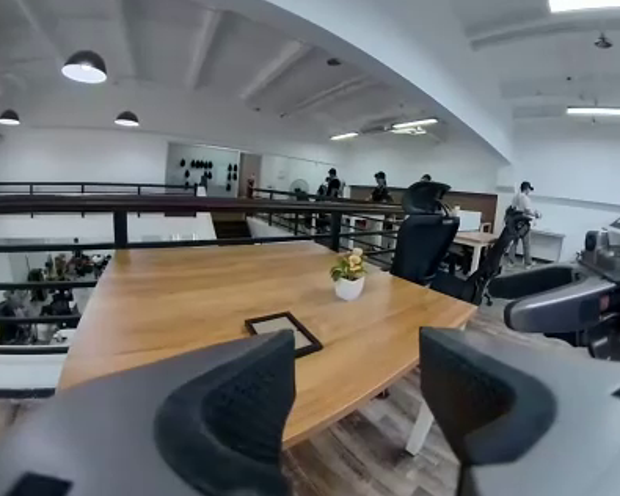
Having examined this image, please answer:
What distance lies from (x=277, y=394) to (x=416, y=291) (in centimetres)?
80.2

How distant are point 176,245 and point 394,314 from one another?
1.024m

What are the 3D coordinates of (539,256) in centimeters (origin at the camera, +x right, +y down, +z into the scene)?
(454.8, 32.7, 344.8)

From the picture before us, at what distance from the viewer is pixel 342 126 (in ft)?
18.123

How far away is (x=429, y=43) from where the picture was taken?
1.781 meters

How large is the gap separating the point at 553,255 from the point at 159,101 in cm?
907.6

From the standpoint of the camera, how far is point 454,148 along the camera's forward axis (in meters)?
4.665

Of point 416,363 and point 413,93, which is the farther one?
point 413,93

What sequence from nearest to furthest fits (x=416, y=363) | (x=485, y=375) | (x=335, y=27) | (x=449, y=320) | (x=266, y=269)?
1. (x=485, y=375)
2. (x=416, y=363)
3. (x=449, y=320)
4. (x=266, y=269)
5. (x=335, y=27)

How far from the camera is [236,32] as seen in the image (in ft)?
9.599

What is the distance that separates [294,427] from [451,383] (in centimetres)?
31.9

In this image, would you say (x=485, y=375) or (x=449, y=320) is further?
(x=449, y=320)

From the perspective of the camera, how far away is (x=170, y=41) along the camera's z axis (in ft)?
9.976

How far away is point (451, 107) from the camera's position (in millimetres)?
2125

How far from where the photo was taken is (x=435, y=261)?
119.5 cm

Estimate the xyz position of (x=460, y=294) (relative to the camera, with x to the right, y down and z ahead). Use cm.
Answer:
(98.9, 33.8, 138.3)

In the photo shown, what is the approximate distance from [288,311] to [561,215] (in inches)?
219.39

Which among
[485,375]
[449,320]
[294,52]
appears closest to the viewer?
[485,375]

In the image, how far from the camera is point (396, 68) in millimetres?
1577

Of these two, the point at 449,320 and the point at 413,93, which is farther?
the point at 413,93

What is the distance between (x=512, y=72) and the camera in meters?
2.342

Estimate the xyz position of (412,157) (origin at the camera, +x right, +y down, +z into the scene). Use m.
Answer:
(2.555, -2.290, 5.341)

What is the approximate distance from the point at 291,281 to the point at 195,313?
1.103ft
